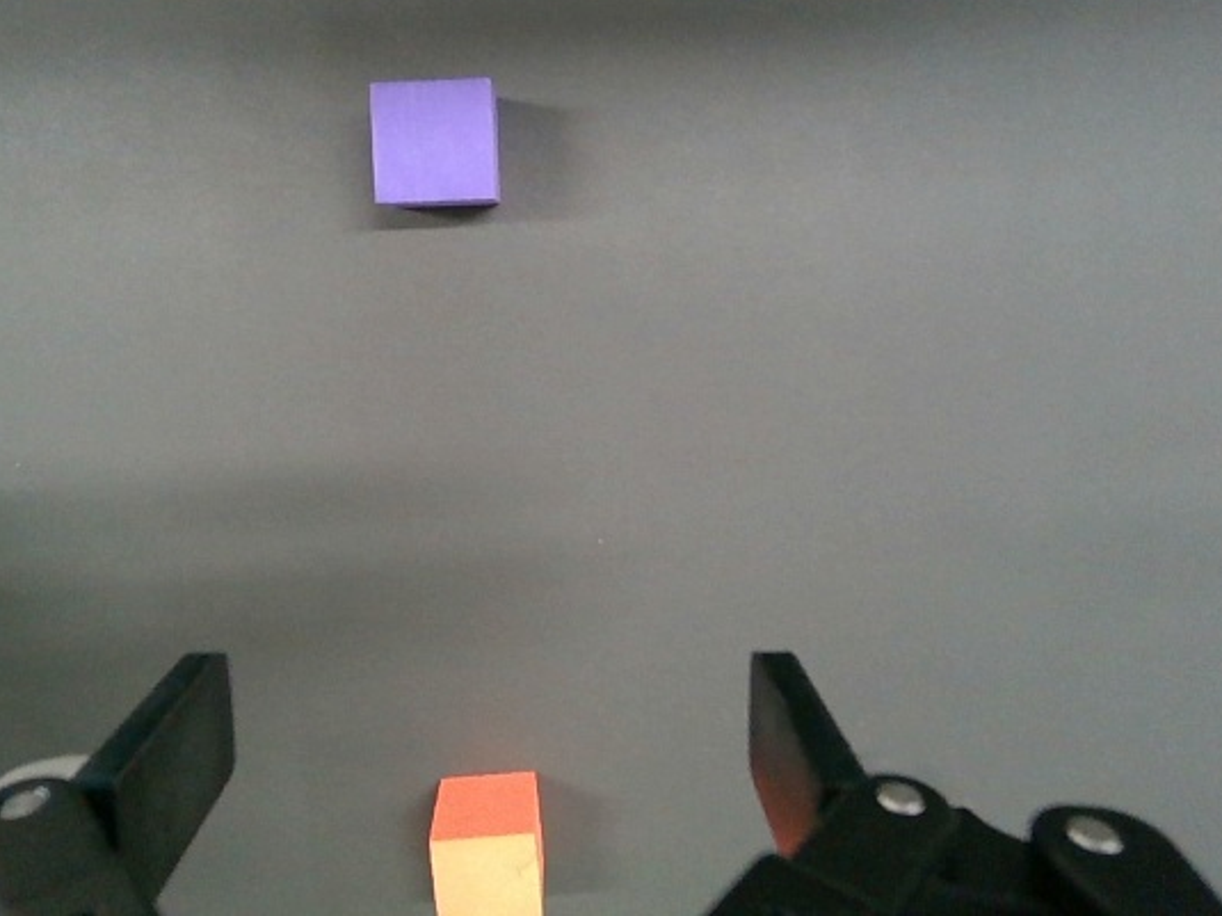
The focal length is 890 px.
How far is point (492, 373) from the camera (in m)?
0.52
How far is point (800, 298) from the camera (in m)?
0.51
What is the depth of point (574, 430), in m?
0.53
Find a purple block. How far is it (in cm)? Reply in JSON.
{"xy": [437, 156], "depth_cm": 44.3}
